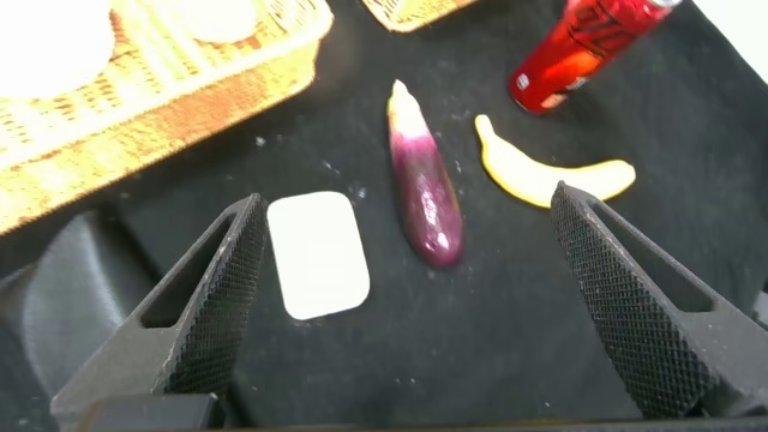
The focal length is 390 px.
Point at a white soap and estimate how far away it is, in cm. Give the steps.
Location: (313, 223)
Edges: (307, 194), (331, 312)
Size in the image = sqrt((331 - 307)^2 + (312 - 194)^2) = 120 px
True size ≈ 8.5 cm
Distance from the camera = focal length * true size / size in the image = 390 * 8.5 / 120 = 27.6 cm
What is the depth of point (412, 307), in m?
0.302
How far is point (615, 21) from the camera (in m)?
0.308
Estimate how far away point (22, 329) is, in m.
0.220
